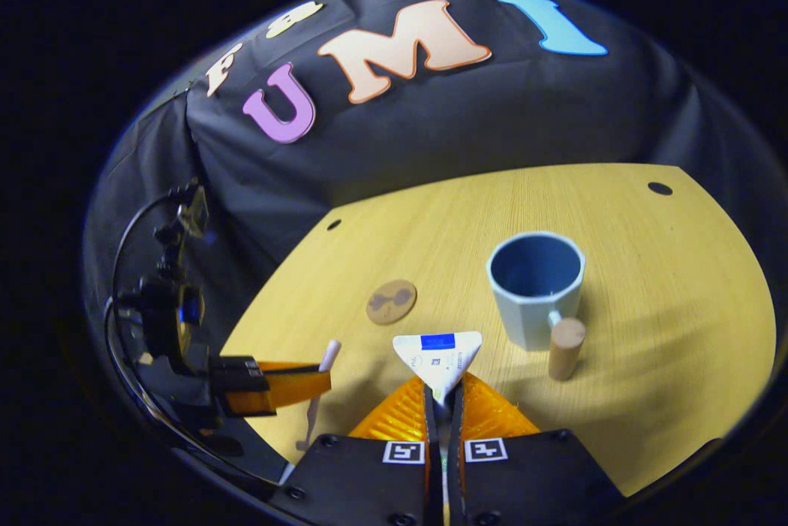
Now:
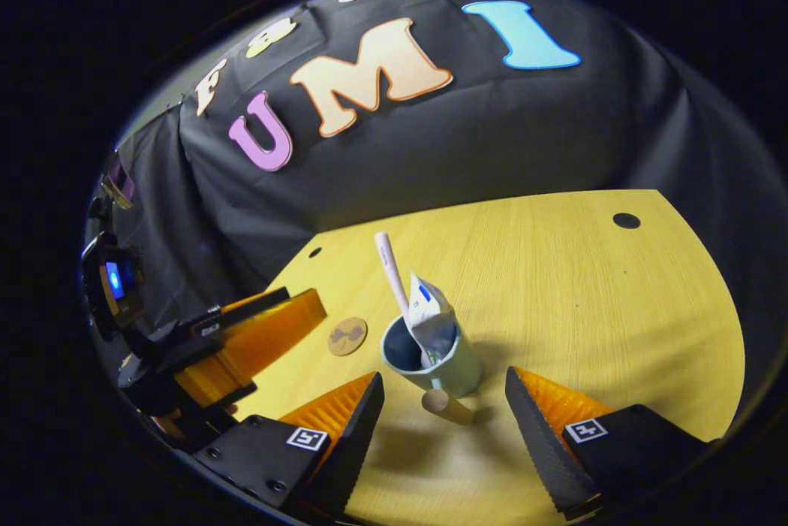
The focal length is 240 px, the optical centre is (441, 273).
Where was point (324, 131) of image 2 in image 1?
[354, 98]
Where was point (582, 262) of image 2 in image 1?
[632, 220]
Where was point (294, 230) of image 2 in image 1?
[308, 205]
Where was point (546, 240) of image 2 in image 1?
[593, 201]
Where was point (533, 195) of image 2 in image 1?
[567, 166]
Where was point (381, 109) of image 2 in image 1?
[417, 77]
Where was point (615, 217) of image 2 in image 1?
[650, 185]
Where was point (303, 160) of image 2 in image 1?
[326, 128]
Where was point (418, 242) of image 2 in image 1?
[456, 206]
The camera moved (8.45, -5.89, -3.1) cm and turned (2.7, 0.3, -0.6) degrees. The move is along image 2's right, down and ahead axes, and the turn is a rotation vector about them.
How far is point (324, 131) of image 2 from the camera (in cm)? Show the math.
Same point in image 1: (354, 98)
Lens distortion: too large to triangulate
Depth by eye ≈ 46.3 cm
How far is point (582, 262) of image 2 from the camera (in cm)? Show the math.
Same point in image 1: (632, 220)
Lens distortion: too large to triangulate
Depth by eye ≈ 31.4 cm
